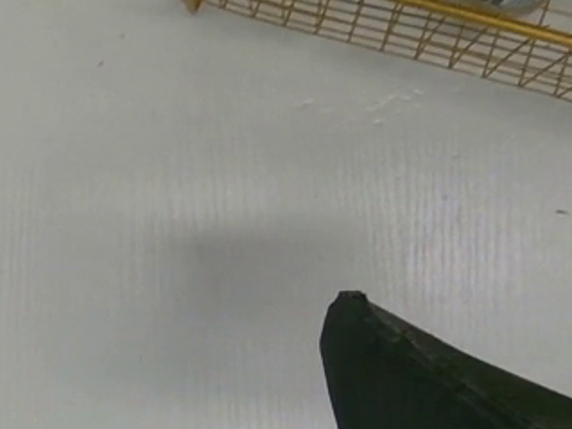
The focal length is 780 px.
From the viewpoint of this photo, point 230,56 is 36.7cm away.
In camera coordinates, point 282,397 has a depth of 36.4cm.
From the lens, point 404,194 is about 36.4cm away.
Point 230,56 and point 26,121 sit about 10.5cm from each other.
